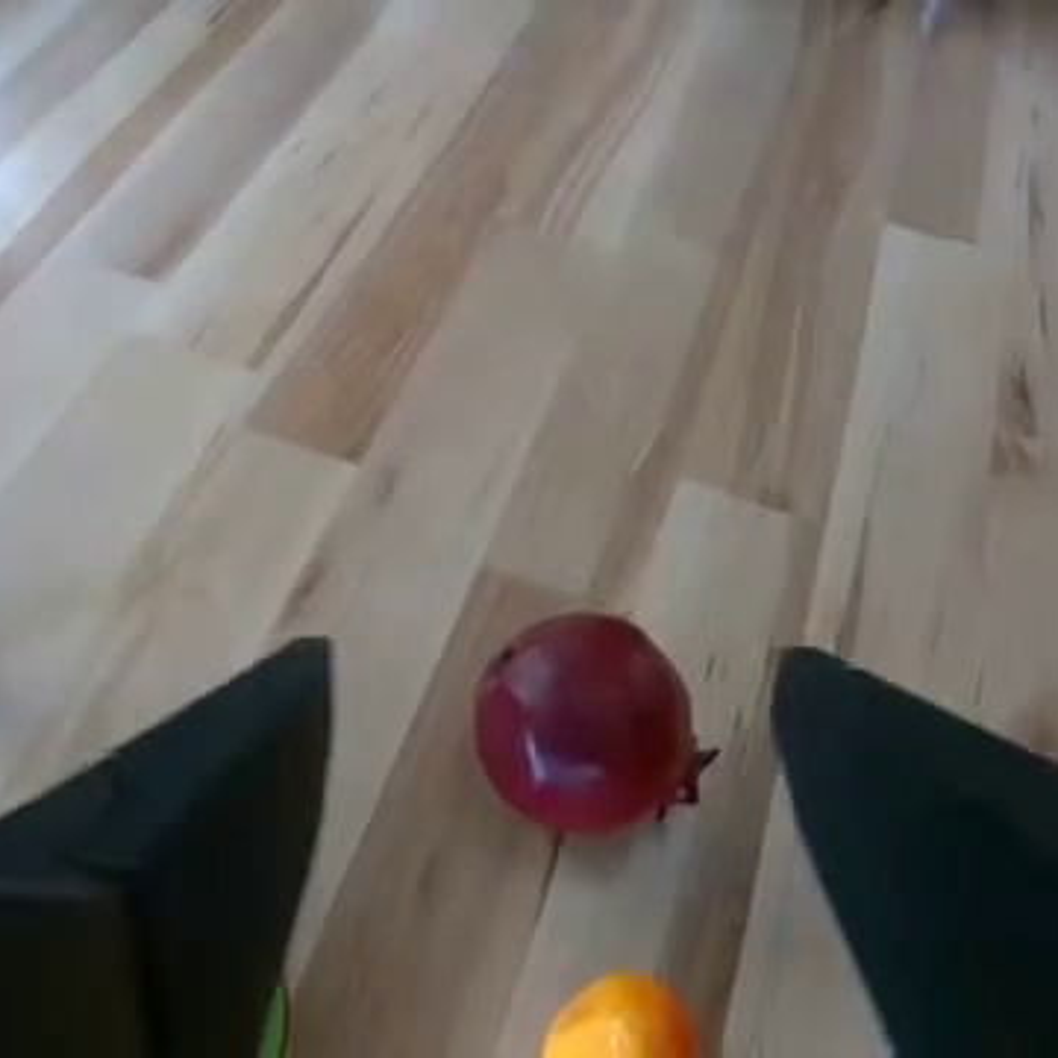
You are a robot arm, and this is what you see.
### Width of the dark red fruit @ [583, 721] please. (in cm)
Measured across, the dark red fruit @ [583, 721] comes to 4.7 centimeters.

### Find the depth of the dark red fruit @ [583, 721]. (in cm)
The picture puts the dark red fruit @ [583, 721] at a depth of 19.7 centimeters.

